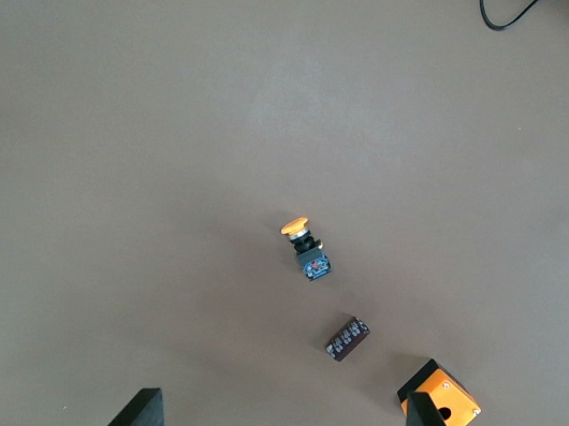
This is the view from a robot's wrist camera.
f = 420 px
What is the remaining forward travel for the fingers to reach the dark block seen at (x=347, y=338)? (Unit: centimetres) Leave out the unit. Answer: 40.1
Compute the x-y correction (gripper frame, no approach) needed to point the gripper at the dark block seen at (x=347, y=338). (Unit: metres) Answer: right 0.058; down 0.109
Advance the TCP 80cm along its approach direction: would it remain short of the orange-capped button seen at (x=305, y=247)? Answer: no
